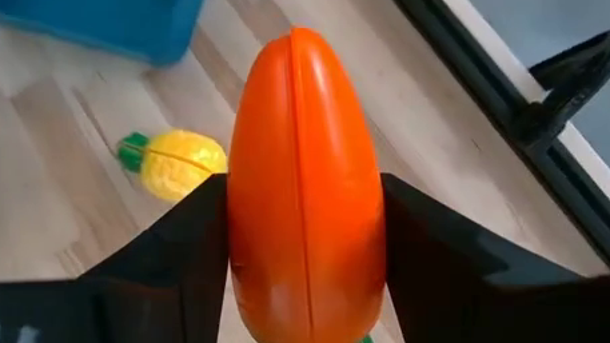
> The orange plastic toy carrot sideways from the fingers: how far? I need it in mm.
3mm left
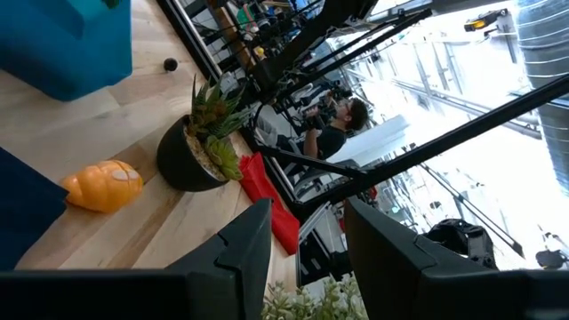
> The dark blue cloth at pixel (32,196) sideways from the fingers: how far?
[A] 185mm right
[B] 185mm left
[B]
